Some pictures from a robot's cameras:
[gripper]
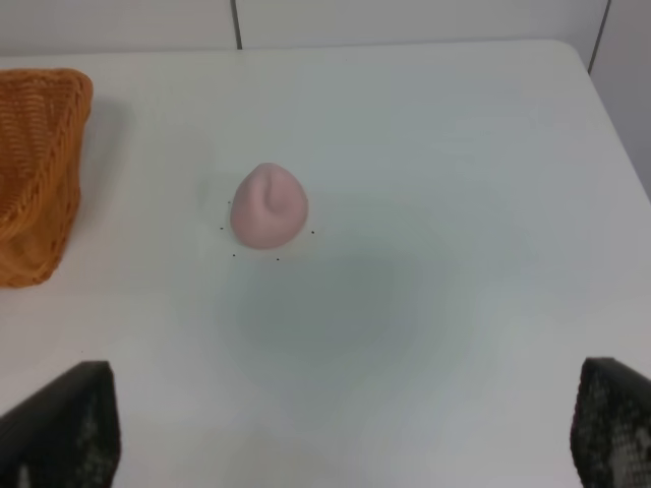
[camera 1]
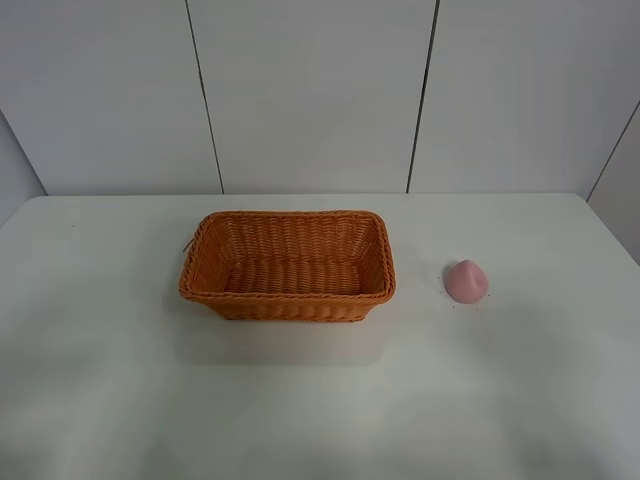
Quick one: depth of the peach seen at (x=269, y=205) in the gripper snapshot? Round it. About 48 cm.
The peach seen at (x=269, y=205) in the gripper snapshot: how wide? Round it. About 7 cm.
